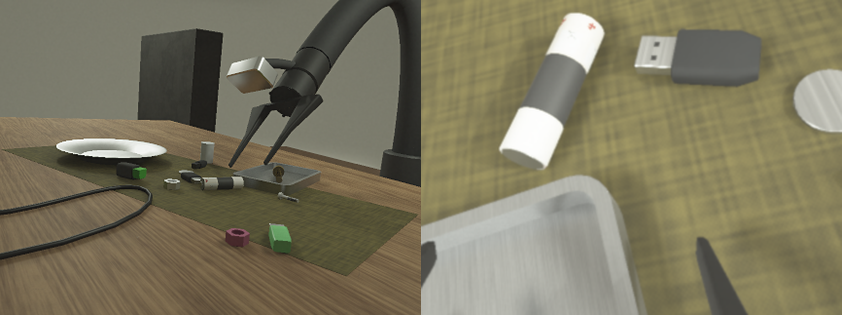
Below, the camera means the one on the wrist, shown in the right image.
How far do I need to slide sideways to line up with the battery at (553,92) (millimetres)? left: 7
Looking at this wrist-camera photo, should the end effector go up or down to be pointed right at the battery at (553,92)? up
How far is the battery at (553,92) in front of your fingers, counting only the direction they point (millimetres)? Just the number. 44
